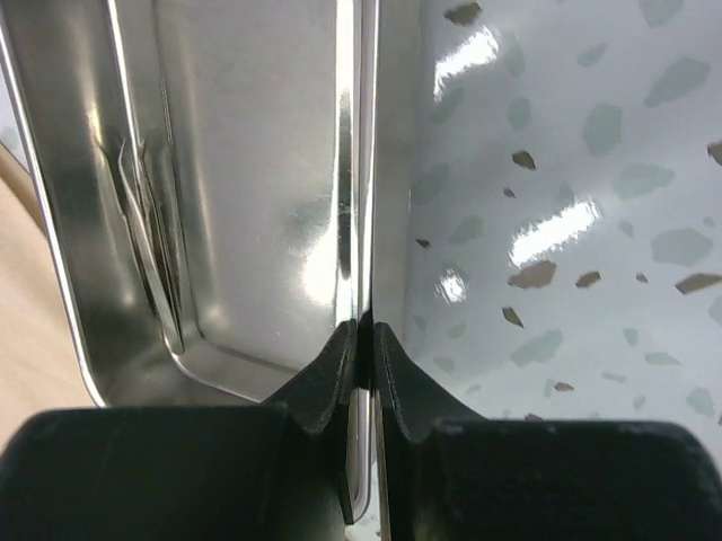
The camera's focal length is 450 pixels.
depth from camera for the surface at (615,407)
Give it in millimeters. 212 mm
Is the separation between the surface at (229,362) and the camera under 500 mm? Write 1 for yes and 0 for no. 1
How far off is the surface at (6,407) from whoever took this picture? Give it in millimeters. 303 mm
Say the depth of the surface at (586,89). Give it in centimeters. 16.7 cm
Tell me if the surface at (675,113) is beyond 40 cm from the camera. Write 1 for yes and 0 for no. 0
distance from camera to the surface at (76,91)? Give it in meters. 0.186 m
